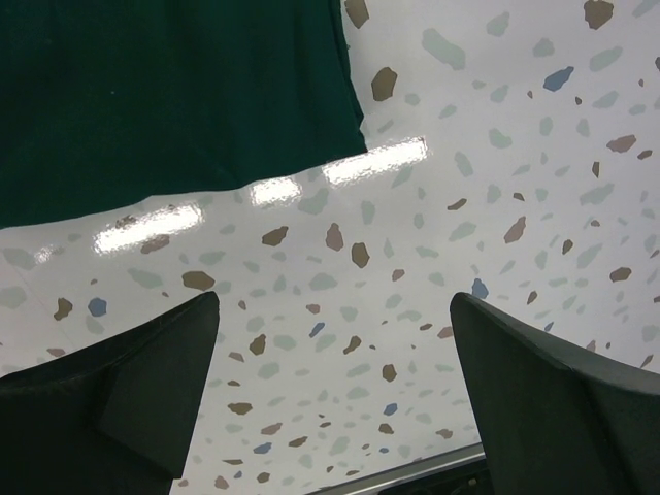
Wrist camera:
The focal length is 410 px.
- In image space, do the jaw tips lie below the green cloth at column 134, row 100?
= yep
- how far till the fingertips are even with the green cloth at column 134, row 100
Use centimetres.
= 11.9
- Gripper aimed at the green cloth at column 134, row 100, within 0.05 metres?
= nope
